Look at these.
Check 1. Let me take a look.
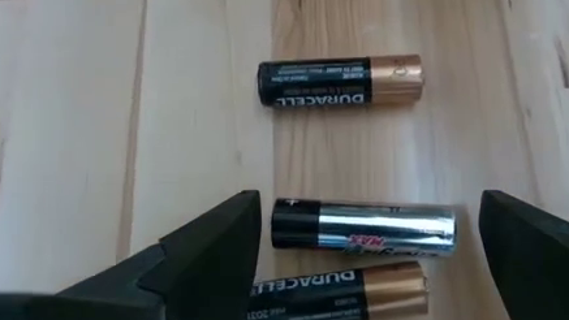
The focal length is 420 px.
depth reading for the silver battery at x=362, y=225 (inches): 4.4
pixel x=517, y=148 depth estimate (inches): 4.8
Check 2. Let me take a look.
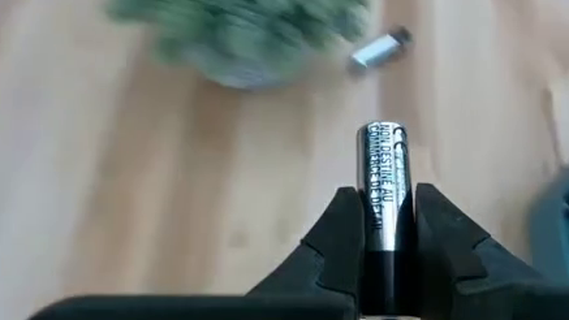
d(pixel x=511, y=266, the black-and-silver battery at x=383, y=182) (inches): 1.5
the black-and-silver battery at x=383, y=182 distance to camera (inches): 3.9
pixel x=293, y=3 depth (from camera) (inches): 7.5
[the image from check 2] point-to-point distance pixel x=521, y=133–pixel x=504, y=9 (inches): 4.4
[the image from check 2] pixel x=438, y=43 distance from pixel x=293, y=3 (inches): 6.4
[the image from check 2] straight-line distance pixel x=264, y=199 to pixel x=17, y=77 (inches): 7.3
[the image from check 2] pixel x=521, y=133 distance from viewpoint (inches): 11.0
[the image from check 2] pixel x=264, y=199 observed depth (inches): 10.4
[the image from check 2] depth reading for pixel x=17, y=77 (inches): 11.6
